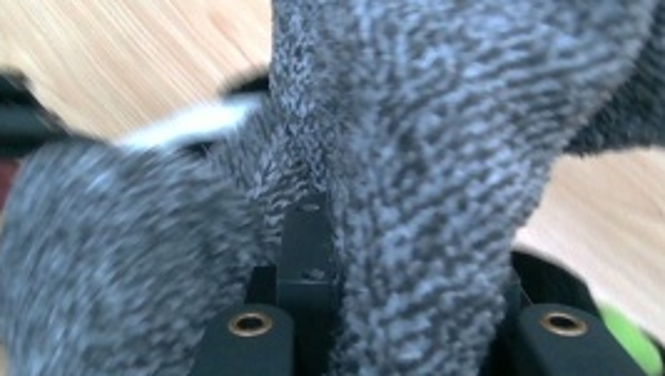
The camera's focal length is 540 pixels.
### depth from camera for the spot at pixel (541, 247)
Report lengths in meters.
0.225 m.

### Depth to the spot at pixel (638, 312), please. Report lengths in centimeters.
20.8 cm.

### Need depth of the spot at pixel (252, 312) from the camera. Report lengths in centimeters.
7.5 cm.

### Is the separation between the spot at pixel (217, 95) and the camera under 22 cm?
No.

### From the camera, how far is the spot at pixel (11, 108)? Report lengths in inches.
7.9 in.

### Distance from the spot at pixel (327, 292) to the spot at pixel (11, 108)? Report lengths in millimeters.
179 mm.

